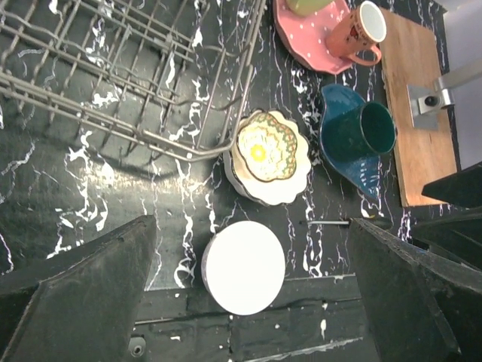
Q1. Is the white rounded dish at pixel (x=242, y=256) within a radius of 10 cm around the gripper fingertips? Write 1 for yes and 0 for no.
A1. 0

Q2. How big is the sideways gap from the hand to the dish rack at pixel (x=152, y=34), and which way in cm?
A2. Left 13.6 cm

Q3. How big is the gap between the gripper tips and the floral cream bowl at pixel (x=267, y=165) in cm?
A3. 32.9 cm

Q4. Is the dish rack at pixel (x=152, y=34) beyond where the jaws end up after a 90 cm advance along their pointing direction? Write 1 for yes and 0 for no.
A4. 0

